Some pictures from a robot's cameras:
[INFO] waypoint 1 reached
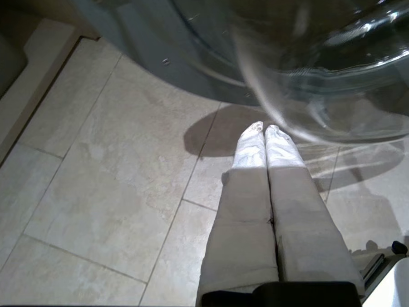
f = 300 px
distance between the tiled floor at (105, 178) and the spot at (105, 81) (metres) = 0.296
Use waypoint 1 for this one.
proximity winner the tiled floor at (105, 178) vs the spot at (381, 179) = spot at (381, 179)
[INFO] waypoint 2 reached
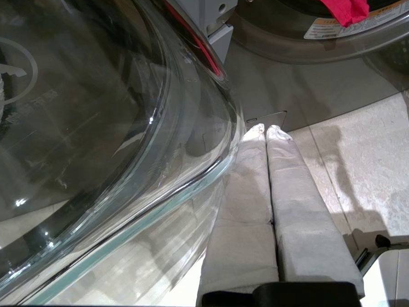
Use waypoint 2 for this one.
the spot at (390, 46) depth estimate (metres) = 0.502
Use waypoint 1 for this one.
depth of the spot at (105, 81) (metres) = 0.914
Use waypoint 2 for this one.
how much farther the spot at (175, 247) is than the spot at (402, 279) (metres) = 0.317
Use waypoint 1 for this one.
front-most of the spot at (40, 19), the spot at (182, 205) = spot at (182, 205)
